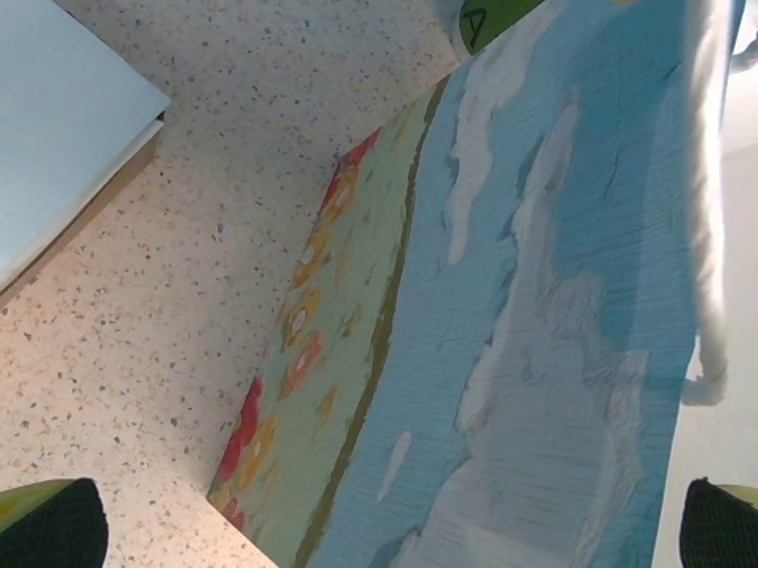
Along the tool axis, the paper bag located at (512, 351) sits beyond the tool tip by 5.7 cm.
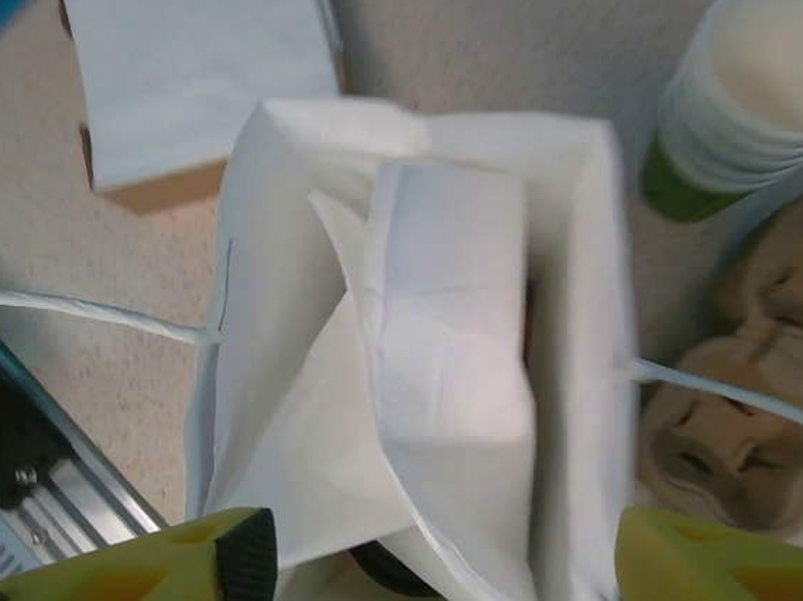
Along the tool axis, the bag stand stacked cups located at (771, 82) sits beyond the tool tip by 25.6 cm.
